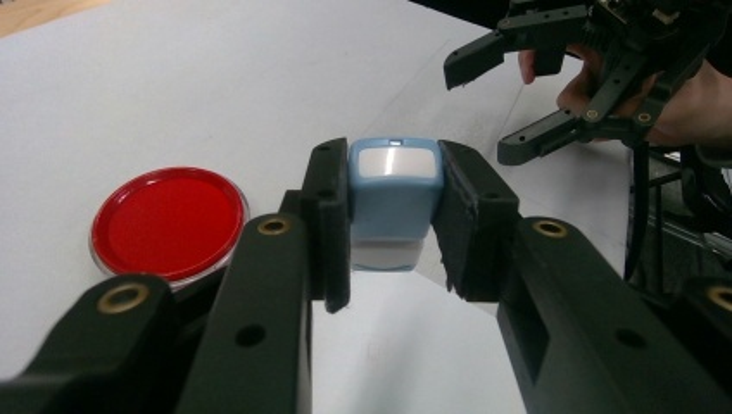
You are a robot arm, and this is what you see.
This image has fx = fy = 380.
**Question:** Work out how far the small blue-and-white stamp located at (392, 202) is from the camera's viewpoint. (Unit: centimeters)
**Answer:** The camera is 10.3 cm from the small blue-and-white stamp located at (392, 202).

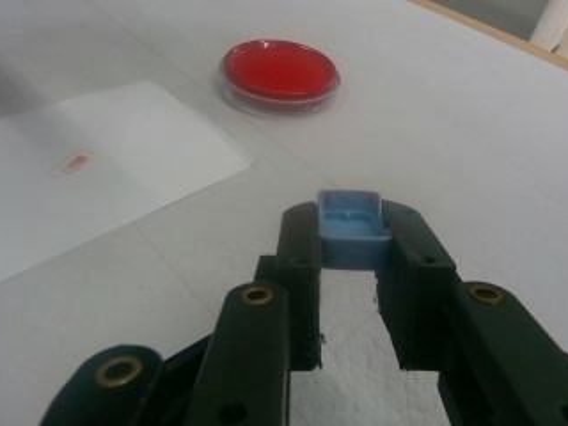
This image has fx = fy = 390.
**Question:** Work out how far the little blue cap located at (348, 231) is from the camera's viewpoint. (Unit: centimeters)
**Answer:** The camera is 8.3 cm from the little blue cap located at (348, 231).

